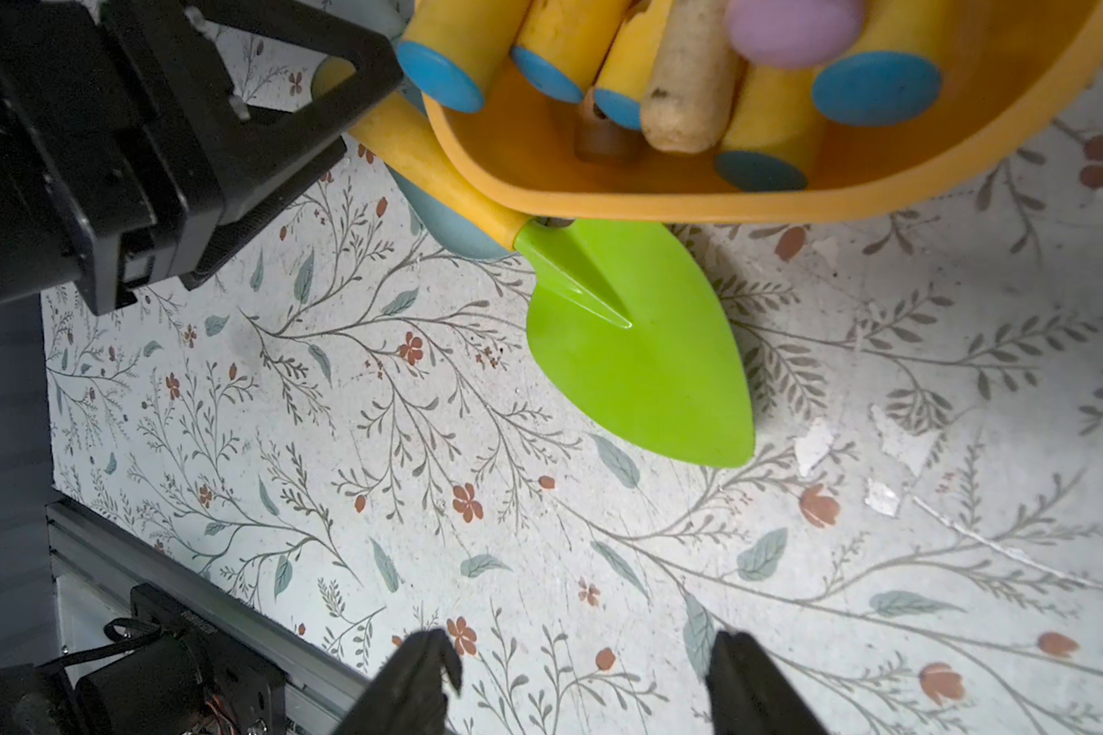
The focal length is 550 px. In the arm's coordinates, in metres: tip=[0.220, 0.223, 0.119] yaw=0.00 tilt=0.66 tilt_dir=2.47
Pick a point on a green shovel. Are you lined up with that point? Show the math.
Green shovel: at (638, 351)
Where the gripper would land, going straight down: (754, 482)
Error right in the image ≈ -0.043 m
Error up in the image ≈ 0.041 m
Image right, in the arm's axes = (cos(yaw), sin(yaw)) = (cos(0.00), sin(0.00)) = (1.000, 0.000)
Image up, in the arm's axes = (-sin(yaw), cos(yaw)) = (0.000, 1.000)
Move = error right * image right + error up * image up = -0.043 * (1.000, 0.000) + 0.041 * (0.000, 1.000) = (-0.043, 0.041) m
New position = tip + move = (0.220, 0.223) + (-0.043, 0.041) = (0.177, 0.264) m
Length of the move = sqrt((-0.043)^2 + 0.041^2) = 0.059 m
Lined up (within 0.02 m)? 0.059 >= 0.02, so no
